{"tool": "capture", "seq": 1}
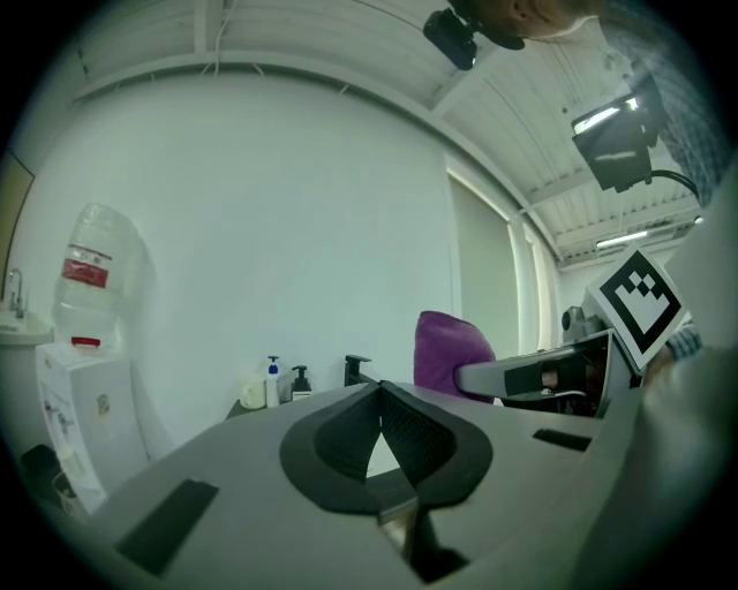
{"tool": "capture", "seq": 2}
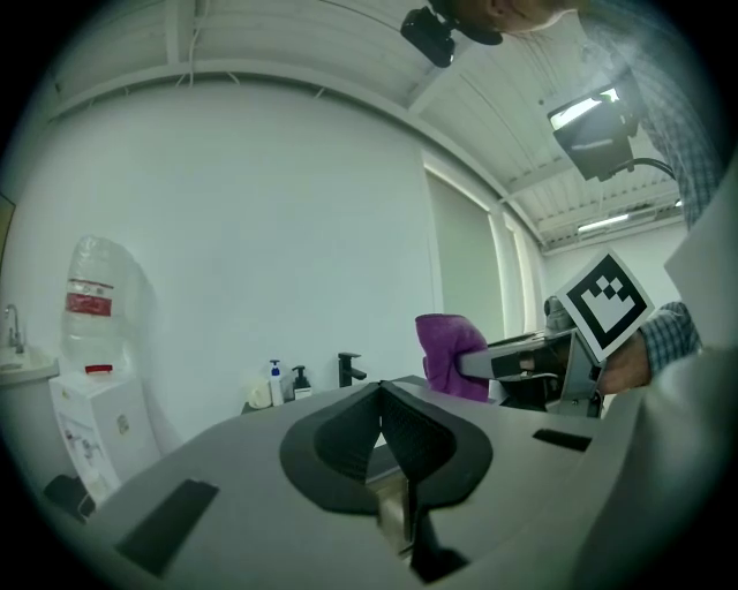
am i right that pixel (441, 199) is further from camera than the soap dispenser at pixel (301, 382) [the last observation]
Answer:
yes
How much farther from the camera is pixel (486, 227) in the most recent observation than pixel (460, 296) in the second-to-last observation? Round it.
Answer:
98 centimetres
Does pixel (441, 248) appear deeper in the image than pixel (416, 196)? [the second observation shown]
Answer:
yes
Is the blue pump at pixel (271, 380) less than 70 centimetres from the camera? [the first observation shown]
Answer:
yes
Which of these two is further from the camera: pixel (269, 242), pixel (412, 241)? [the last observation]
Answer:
pixel (412, 241)
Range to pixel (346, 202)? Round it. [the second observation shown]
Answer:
88 centimetres
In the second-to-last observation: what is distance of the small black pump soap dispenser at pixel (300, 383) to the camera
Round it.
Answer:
57 centimetres
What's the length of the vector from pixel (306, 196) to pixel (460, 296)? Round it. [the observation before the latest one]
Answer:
103 centimetres
